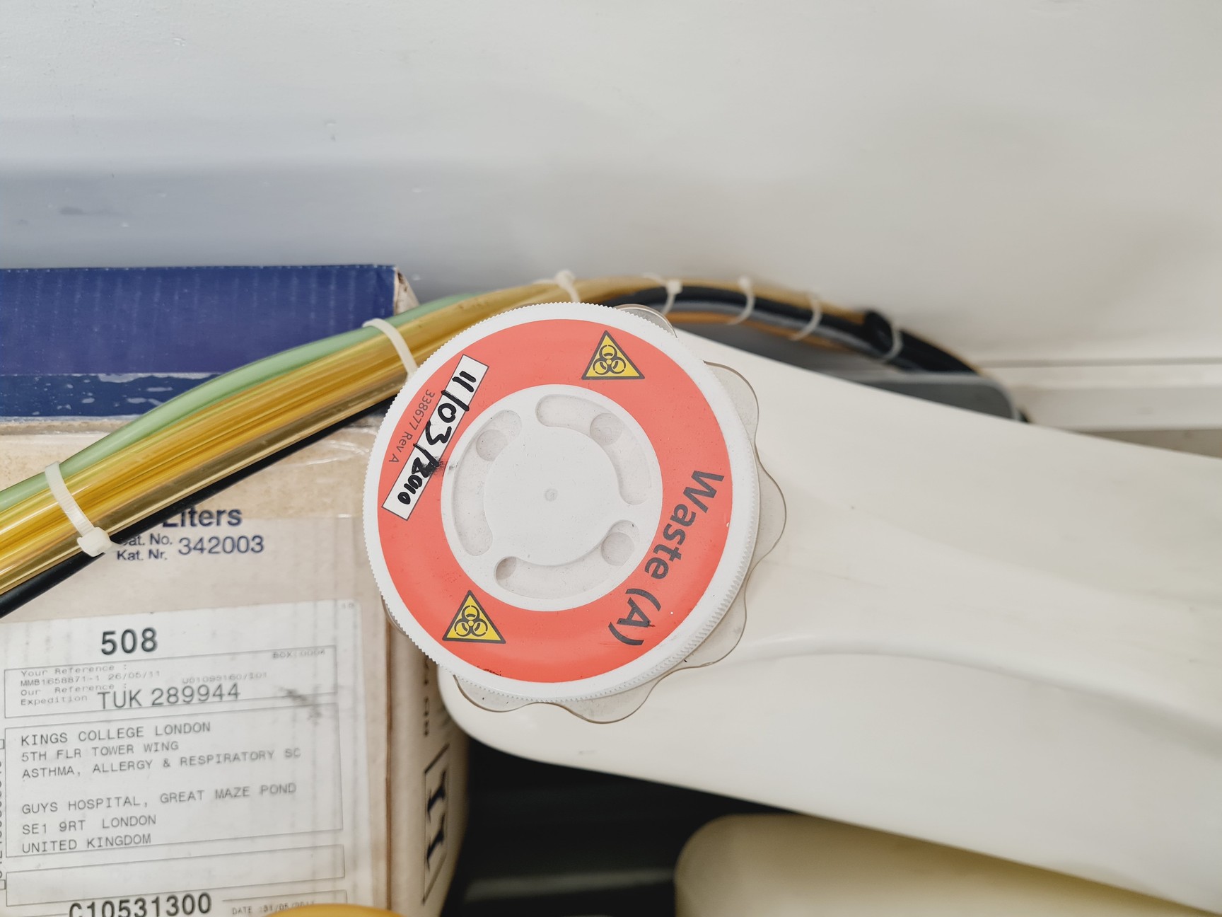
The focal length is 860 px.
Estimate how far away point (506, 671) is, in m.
0.207
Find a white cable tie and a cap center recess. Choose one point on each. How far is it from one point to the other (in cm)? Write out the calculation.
White cable tie: pixel (76, 516), depth ≈ 22.4 cm
Cap center recess: pixel (551, 498), depth ≈ 20.2 cm
Difference across the image ≈ 12.5 cm
Depth difference = 22.4 - 20.2 = 2.2 cm
Straight-line distance = sqrt(difference across the image^2 + depth difference^2) = sqrt(12.5^2 + 2.2^2) = 12.7 cm
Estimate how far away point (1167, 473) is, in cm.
26.9
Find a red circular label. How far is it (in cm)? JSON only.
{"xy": [641, 586], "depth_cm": 20.3}
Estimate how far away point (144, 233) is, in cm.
30.7
